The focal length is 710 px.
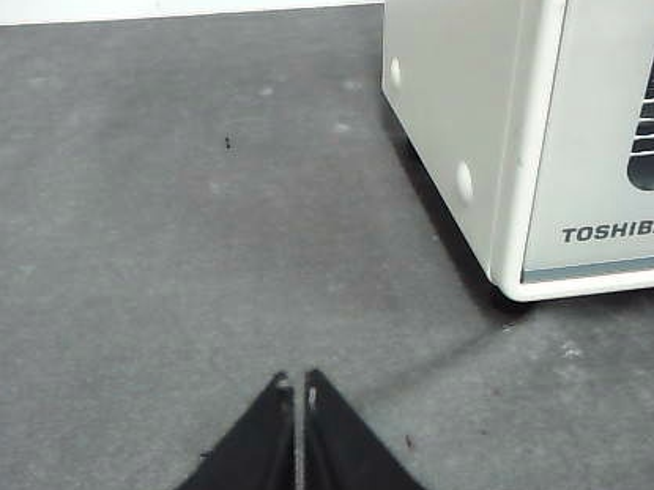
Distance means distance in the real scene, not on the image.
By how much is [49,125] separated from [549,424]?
0.387m

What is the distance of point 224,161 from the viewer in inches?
17.46

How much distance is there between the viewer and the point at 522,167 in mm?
250

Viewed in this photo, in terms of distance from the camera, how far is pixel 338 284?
34.0cm

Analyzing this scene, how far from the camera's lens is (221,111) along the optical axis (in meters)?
0.507

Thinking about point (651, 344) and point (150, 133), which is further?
point (150, 133)

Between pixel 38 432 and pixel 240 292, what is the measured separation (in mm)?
107

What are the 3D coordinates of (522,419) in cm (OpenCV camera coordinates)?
(7.2, 6.5, 27.2)

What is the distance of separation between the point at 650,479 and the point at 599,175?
0.105 meters

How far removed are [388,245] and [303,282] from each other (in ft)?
0.172

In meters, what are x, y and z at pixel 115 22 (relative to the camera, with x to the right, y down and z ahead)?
(-0.206, -0.217, 0.685)

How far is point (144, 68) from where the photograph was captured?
1.904 ft

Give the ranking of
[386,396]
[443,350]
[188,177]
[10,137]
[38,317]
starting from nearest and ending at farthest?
[386,396], [443,350], [38,317], [188,177], [10,137]

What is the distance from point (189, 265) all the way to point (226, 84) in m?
0.235

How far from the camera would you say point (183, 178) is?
16.83 inches

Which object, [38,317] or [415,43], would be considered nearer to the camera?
[38,317]

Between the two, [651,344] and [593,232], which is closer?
[593,232]

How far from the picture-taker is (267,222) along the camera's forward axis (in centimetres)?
38.6

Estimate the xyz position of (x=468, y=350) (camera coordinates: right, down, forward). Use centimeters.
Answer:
(5.9, 4.4, 30.2)

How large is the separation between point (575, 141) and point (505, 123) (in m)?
0.024

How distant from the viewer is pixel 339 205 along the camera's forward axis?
1.304 feet

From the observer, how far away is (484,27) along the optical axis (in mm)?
261

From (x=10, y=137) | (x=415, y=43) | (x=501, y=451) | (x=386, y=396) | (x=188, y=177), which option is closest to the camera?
(x=501, y=451)
